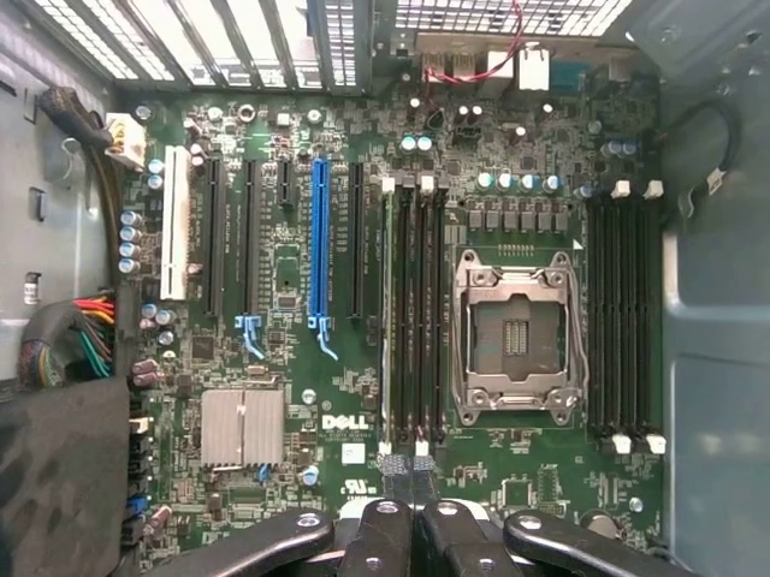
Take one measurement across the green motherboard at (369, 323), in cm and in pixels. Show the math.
Actual size ≈ 26.5 cm
Edges: (142, 331), (592, 317)
Apparent size = sqrt((592 - 142)^2 + (331 - 317)^2) = 450 px
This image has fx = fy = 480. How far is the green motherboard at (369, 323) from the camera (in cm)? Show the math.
Depth = focal length * actual size / apparent size = 480 * 26.5 / 450 = 28.3 cm
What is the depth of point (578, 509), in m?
0.281
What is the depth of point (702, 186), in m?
0.259
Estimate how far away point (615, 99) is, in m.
0.293
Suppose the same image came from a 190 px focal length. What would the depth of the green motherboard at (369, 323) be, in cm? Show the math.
Depth = focal length * actual size / apparent size = 190 * 26.5 / 450 = 11.2 cm
